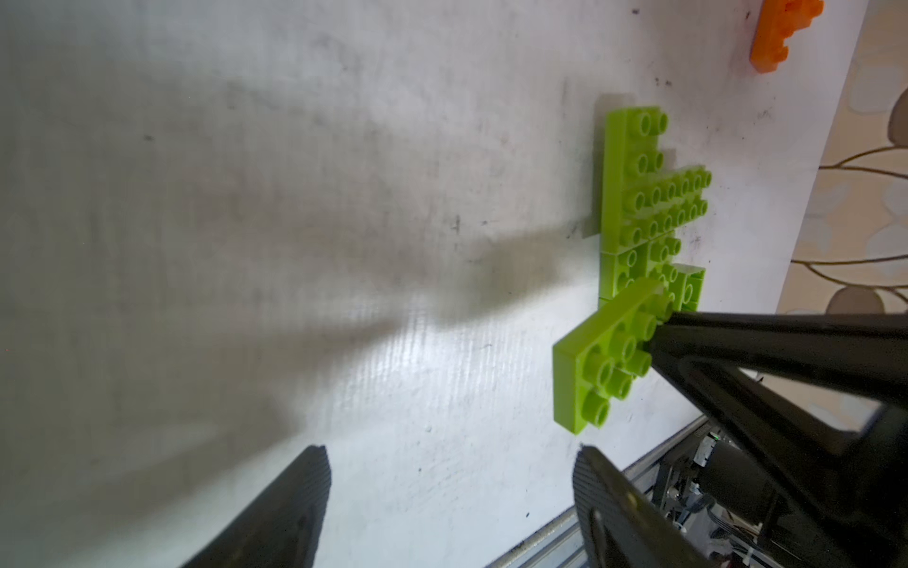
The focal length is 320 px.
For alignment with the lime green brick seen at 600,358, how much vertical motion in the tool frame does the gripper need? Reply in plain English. Offset is 2 centimeters up.
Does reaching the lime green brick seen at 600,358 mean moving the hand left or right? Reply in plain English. Right.
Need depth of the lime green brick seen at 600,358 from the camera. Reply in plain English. Maybe 10 centimeters.
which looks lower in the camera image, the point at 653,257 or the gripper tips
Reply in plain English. In the camera image, the gripper tips appear lower than the point at 653,257.
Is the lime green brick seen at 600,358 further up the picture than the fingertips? Yes.
